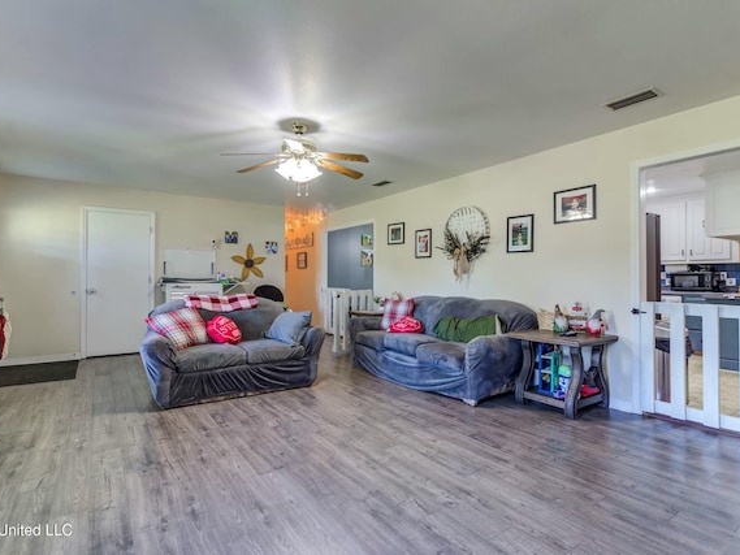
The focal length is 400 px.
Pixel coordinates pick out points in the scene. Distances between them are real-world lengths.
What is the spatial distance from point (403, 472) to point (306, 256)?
6.77m

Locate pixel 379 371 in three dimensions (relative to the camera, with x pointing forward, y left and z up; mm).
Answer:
(4573, -107, -1062)

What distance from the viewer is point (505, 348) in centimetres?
367

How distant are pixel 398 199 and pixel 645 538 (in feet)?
16.1

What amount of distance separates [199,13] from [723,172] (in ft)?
20.0

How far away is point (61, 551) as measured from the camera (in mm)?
1674

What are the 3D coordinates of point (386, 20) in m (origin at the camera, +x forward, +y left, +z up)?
(2.01, -0.09, 1.29)

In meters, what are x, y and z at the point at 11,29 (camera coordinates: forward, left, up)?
(2.10, 1.85, 1.28)

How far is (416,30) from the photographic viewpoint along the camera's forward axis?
6.86 ft

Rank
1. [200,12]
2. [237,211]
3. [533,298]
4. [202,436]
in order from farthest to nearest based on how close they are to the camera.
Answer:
[237,211], [533,298], [202,436], [200,12]

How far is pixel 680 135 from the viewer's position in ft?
10.0

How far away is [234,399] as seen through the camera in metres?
3.75

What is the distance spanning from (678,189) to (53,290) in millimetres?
8787

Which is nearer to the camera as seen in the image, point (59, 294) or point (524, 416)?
point (524, 416)

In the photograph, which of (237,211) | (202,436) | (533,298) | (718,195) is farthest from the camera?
(237,211)

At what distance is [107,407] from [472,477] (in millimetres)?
3128

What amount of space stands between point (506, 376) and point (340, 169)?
7.88 ft

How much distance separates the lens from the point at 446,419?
10.6 ft

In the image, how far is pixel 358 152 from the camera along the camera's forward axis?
410 centimetres

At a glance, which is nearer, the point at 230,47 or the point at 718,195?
the point at 230,47

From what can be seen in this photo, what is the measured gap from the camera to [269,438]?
2.85 meters

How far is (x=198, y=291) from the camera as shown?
6.14 meters
